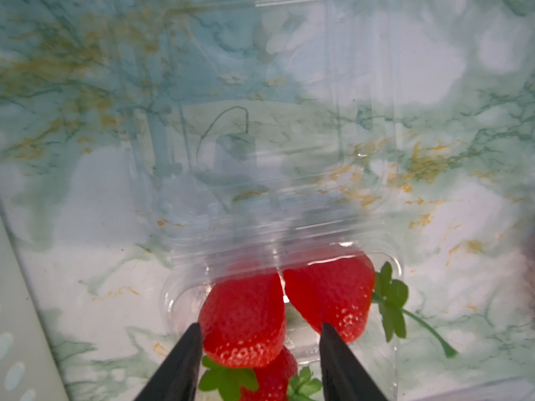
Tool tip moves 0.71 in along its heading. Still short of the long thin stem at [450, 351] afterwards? Yes.
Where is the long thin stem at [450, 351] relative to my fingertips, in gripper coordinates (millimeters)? right 131, then down 70, then forward 39
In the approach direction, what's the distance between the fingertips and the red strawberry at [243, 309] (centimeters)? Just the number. 1.0
